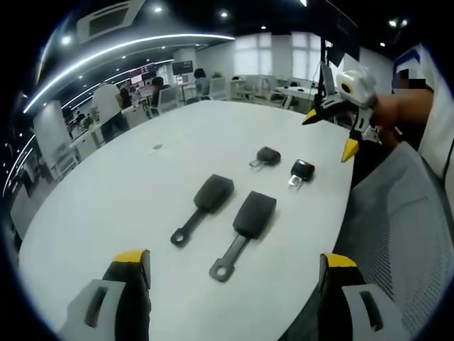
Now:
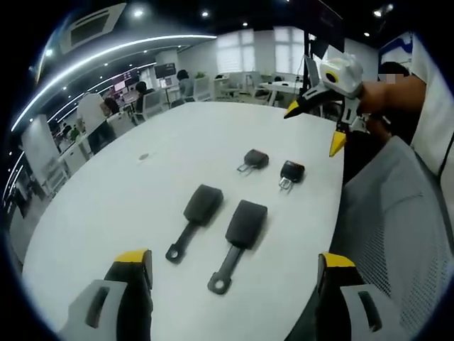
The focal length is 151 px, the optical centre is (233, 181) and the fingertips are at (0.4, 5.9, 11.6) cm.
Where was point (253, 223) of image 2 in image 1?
[261, 214]
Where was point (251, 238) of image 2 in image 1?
[258, 228]
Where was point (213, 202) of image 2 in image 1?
[223, 191]
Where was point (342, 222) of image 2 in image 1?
[348, 226]
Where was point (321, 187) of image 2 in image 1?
[330, 188]
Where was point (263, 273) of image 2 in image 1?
[267, 264]
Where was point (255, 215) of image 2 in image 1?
[264, 206]
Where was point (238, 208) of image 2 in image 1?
[248, 198]
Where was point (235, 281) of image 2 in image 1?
[238, 269]
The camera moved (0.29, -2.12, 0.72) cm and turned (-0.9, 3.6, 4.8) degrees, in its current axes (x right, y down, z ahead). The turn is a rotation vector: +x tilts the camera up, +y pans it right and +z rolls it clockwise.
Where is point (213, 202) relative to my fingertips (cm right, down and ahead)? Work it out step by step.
Same point in image 1: (223, 191)
Lens distortion: small
With the camera's turn undone = (223, 191) rotated by (0.9, -3.6, -4.8) degrees = (214, 190)
Parallax in y = 190 - 202 = -12 px
Pixels from centre = 190 - 181 = 9 px
Depth = (focal length * move down - pixels from centre * move ahead) / parallax = (151 * (-2.12) - 9 * 0.72) / (-12) = (-320.12 - 6.48) / (-12) = -326.6 / (-12) = 27.2 cm
Right of the camera: about -3.7 cm
Down from the camera: about 3.9 cm
Offset = (right, down, depth) - fingertips = (-3.7, 3.9, 27.2) - (0.4, 5.9, 11.6) = (-4.1, -2.0, 15.6) cm
Would closing now pinch that exact spot? no
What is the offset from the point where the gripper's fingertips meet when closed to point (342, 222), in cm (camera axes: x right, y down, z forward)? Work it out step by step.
Same point in image 1: (348, 226)
Lens distortion: too large to triangulate
Depth by eye: about 23.9 cm
Right of the camera: about 22.2 cm
Down from the camera: about 8.3 cm
Offset = (right, down, depth) - fingertips = (22.2, 8.3, 23.9) - (0.4, 5.9, 11.6) = (21.8, 2.4, 12.3) cm
Would closing now pinch that exact spot? no
